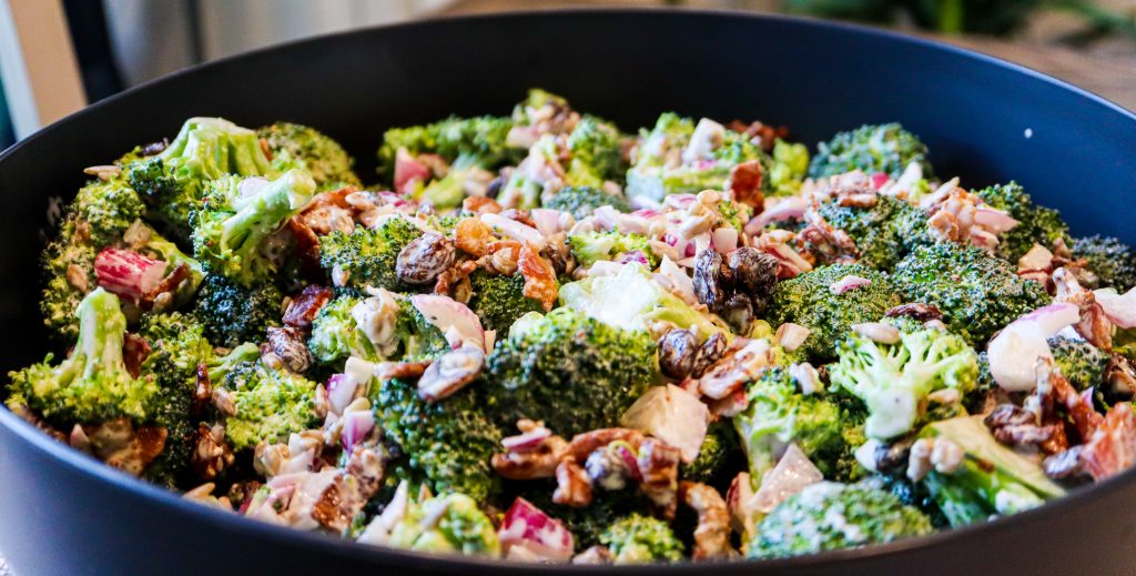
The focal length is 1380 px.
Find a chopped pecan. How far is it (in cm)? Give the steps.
Location: (708, 522)
Edges: (695, 482), (719, 558)
Size in the image = sqrt((719 - 695)^2 + (558 - 482)^2) = 80 px
Actual size: about 1.7 cm
Depth = focal length * actual size / size in the image = 1380 * 1.7 / 80 = 29.3 cm
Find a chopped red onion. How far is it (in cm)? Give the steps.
Location: (535, 533)
Edges: (503, 518), (572, 551)
Size in the image = sqrt((572 - 503)^2 + (551 - 518)^2) = 76 px
Actual size: about 1.6 cm
Depth = focal length * actual size / size in the image = 1380 * 1.6 / 76 = 29.1 cm
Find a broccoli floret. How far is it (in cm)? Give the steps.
Location: (835, 521)
Edges: (747, 545), (926, 516)
Size in the image = sqrt((926 - 747)^2 + (545 - 516)^2) = 181 px
Actual size: about 3.7 cm
Depth = focal length * actual size / size in the image = 1380 * 3.7 / 181 = 28.2 cm
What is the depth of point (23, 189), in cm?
36.4
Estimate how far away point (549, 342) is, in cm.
30.5
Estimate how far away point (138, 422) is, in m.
0.323
